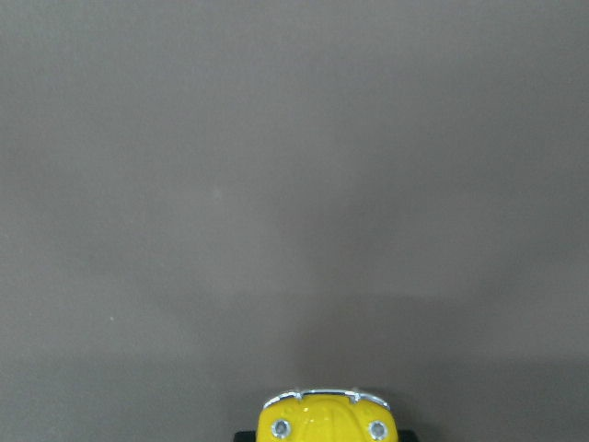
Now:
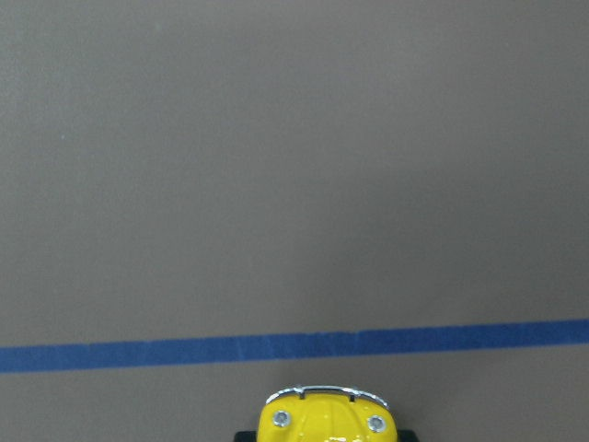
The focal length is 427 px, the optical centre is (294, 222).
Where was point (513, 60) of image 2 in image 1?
out of view
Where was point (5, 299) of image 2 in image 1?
out of view
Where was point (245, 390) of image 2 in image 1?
out of view
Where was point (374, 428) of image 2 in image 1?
moved
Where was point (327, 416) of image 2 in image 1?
moved
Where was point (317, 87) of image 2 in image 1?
[391, 285]
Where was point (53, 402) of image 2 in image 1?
out of view
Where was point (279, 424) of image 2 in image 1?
moved
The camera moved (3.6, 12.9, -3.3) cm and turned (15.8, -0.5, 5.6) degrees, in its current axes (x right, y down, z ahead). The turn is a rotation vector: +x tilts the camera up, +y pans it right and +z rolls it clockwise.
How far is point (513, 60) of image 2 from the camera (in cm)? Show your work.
In image 1: out of view, so can't triangulate
Estimated depth ≈ 20.0 cm
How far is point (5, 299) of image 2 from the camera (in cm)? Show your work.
In image 1: out of view, so can't triangulate
Estimated depth ≈ 17.4 cm
